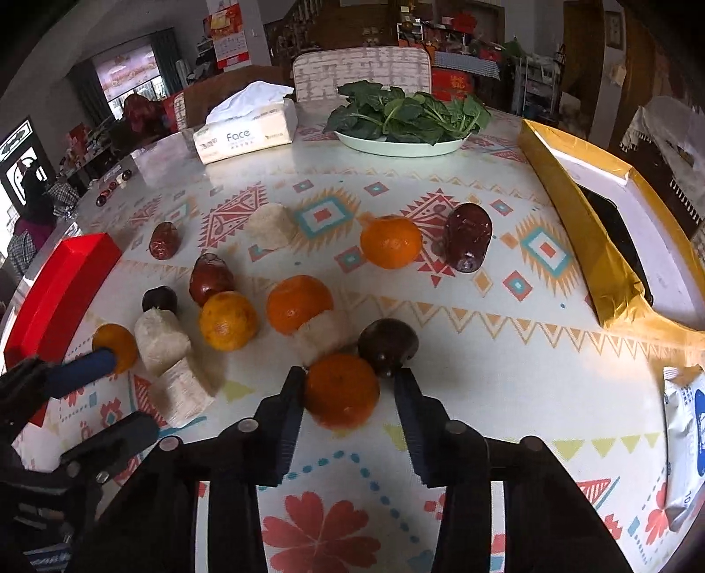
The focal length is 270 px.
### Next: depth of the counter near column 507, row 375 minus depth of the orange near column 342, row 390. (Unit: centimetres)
2.1 cm

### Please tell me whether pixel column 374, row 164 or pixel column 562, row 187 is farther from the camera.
Pixel column 374, row 164

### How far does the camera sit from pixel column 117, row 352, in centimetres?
13.0 cm

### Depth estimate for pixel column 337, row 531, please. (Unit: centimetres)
9.0 cm

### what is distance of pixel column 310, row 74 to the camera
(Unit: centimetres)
59.3 cm

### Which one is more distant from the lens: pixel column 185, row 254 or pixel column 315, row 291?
Pixel column 185, row 254

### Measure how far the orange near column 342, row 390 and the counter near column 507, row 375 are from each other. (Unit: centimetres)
9.0 cm

